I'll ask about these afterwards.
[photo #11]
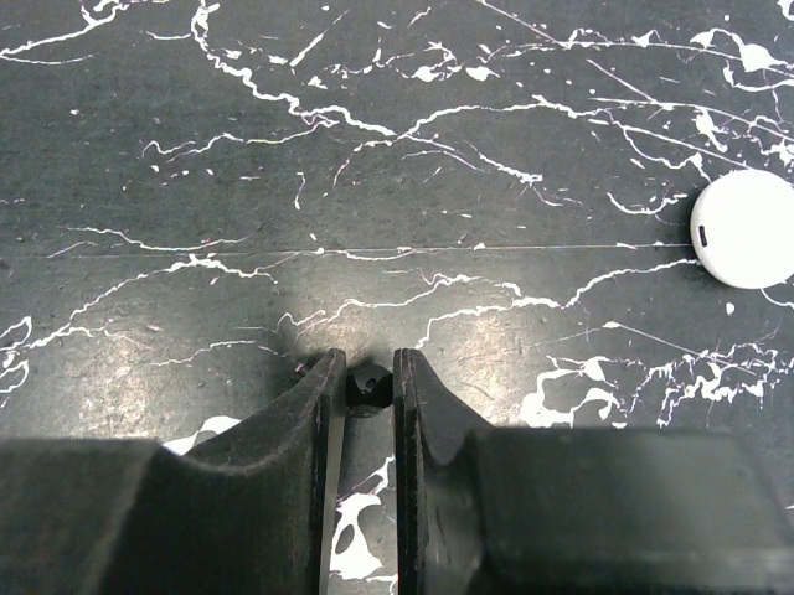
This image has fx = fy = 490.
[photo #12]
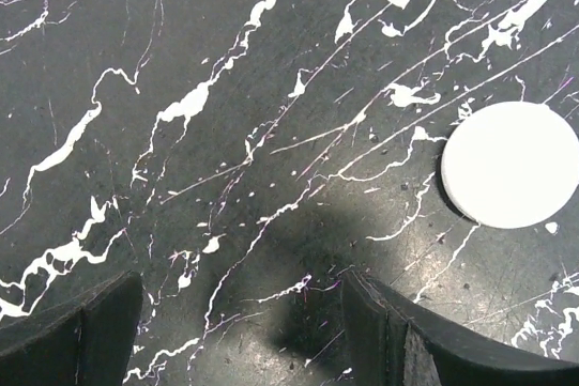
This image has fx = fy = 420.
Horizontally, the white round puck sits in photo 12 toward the right.
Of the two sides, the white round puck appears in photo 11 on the right.
